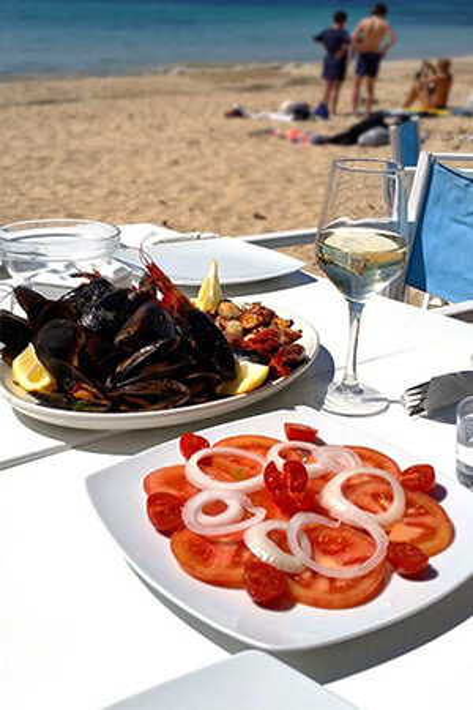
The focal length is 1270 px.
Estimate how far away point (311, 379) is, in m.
1.107
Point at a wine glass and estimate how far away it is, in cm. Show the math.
Position in the image: (360, 256)
Edge pixels: (350, 414), (366, 161)
Apparent size = sqrt((366 - 350)^2 + (414 - 161)^2) = 254 px
Real size ≈ 20.1 cm
Depth = focal length * real size / apparent size = 1270 * 20.1 / 254 = 100.5 cm
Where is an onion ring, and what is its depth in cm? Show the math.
Position in the image: (325, 570)
Edge pixels: (287, 535), (385, 554)
Apparent size = sqrt((385 - 287)^2 + (554 - 535)^2) = 100 px
Real size ≈ 6.1 cm
Depth = focal length * real size / apparent size = 1270 * 6.1 / 100 = 77.5 cm
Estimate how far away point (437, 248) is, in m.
1.842
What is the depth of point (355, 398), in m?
1.056
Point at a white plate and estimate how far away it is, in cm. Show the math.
Position in the image: (224, 253)
Edge pixels: (120, 256), (305, 264)
Apparent size = sqrt((305 - 120)^2 + (264 - 256)^2) = 185 px
Real size ≈ 20.9 cm
Depth = focal length * real size / apparent size = 1270 * 20.9 / 185 = 143.5 cm
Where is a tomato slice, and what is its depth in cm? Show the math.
Position in the image: (335, 556)
Edge pixels: (270, 537), (383, 581)
Apparent size = sqrt((383 - 270)^2 + (581 - 537)^2) = 121 px
Real size ≈ 7.3 cm
Depth = focal length * real size / apparent size = 1270 * 7.3 / 121 = 76.6 cm
